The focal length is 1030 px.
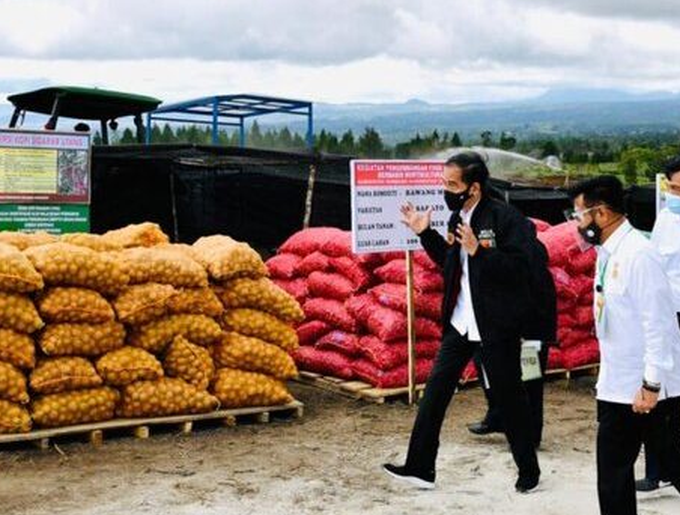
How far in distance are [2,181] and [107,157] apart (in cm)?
207

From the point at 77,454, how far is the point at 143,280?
122 cm

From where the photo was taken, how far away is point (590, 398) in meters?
8.54

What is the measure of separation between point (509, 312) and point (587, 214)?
1020 mm

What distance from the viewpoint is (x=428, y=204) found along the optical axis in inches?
309

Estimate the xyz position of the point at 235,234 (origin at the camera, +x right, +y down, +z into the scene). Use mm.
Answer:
(-1194, -266, 11764)

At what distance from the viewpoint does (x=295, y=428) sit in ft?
23.4

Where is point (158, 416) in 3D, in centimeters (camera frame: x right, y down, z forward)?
(-119, 104, 676)

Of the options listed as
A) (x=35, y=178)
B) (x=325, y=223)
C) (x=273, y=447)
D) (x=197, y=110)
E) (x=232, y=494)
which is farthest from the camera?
(x=197, y=110)

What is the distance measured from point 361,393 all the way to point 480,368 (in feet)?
6.19

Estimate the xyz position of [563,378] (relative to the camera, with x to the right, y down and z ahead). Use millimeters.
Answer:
(1984, 1076, 9300)

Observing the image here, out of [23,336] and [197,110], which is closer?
[23,336]

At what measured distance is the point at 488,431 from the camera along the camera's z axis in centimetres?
702

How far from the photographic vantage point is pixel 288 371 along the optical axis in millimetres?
7385

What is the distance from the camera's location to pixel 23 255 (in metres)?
6.38

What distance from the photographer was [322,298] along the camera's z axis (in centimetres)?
879

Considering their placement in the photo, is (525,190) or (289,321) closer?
(289,321)

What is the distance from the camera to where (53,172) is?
381 inches

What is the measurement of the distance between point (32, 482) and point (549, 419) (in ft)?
12.5

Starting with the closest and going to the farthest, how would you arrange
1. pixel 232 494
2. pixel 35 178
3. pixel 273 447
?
1. pixel 232 494
2. pixel 273 447
3. pixel 35 178

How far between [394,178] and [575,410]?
2271 mm

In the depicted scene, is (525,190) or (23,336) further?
(525,190)

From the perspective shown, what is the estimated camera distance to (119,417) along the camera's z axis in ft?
21.9
